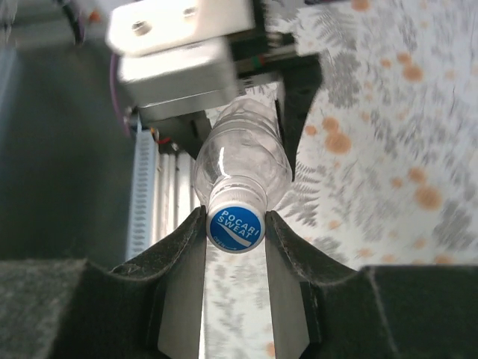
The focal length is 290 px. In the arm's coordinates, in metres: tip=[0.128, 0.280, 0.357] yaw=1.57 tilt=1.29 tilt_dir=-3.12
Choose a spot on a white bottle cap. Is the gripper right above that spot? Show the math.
White bottle cap: at (237, 201)
Where the gripper would land: (237, 216)
Error right in the picture ~ 0.002 m
Error up in the picture ~ 0.003 m
Picture right, in the arm's axes = (cos(yaw), sin(yaw)) = (cos(1.57), sin(1.57)) = (0.001, 1.000)
Picture up, in the arm's axes = (-sin(yaw), cos(yaw)) = (-1.000, 0.001)
Move = error right * picture right + error up * picture up = 0.002 * (0.001, 1.000) + 0.003 * (-1.000, 0.001) = (-0.003, 0.002) m
Goal = tip + move = (0.128, 0.280) + (-0.003, 0.002) = (0.125, 0.282) m
Length of the move = sqrt((-0.003)**2 + 0.002**2) = 0.004 m
Lined up (within 0.02 m)? 0.004 < 0.02, so yes
